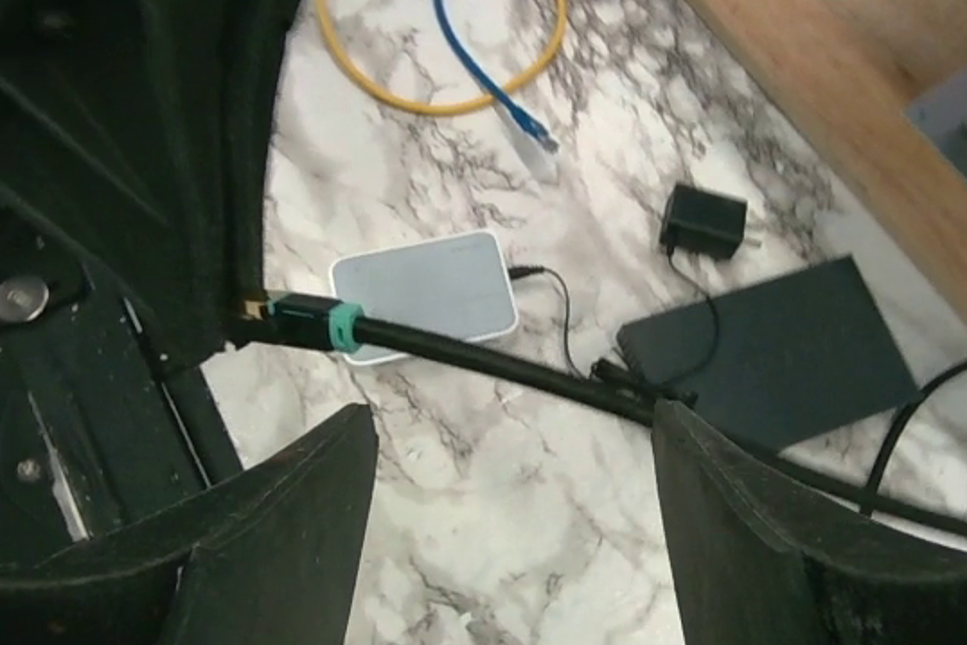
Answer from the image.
> Dragging a cursor across the photo from the right edge to the left edge, which would it pass first, the marble or the adapter?
the adapter
> From the camera's view, the space between the adapter and the marble lies on which side of the marble, right or left?
right
> If the image were displayed upside down on a monitor, which of the adapter or the marble would a viewer see further down the screen?
the adapter
